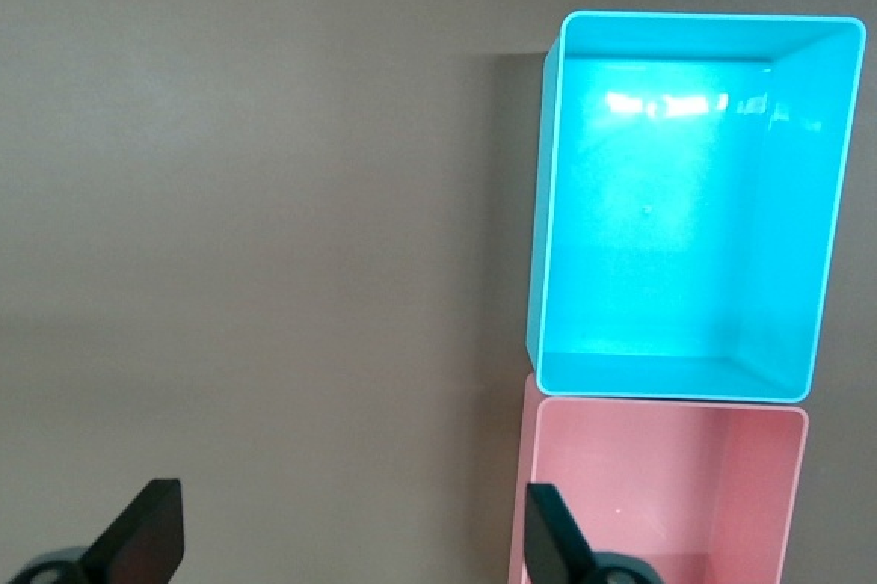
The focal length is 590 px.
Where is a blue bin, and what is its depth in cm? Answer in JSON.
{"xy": [693, 144], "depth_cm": 57.4}
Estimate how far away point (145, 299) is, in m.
0.610
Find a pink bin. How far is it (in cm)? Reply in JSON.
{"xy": [681, 485], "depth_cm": 63.0}
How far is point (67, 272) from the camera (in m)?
0.607
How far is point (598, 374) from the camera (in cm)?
55.5
